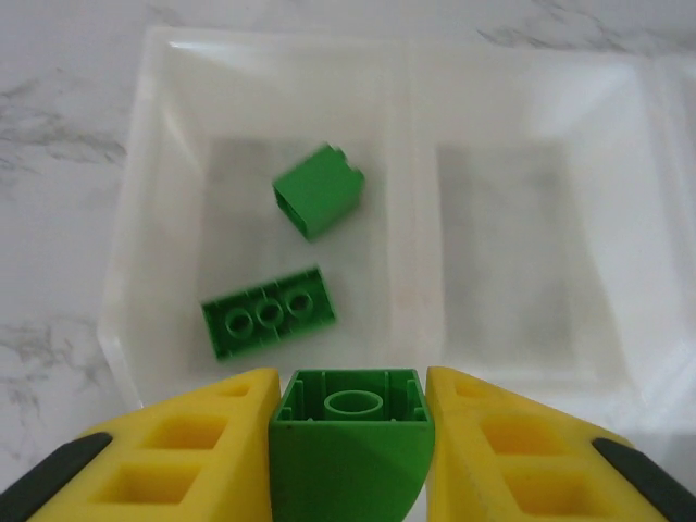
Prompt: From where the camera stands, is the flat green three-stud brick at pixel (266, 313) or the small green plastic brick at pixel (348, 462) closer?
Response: The small green plastic brick.

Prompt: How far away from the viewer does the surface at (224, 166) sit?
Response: 259 mm.

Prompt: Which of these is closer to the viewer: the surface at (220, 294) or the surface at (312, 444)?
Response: The surface at (312, 444).

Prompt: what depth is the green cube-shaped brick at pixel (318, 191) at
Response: 226 mm.

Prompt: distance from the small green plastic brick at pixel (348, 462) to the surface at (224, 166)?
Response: 218 mm.

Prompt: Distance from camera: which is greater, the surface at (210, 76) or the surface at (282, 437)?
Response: The surface at (210, 76).

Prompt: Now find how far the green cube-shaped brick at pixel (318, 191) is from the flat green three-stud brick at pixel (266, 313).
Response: 69 mm.

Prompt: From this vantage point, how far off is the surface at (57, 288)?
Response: 237 mm.

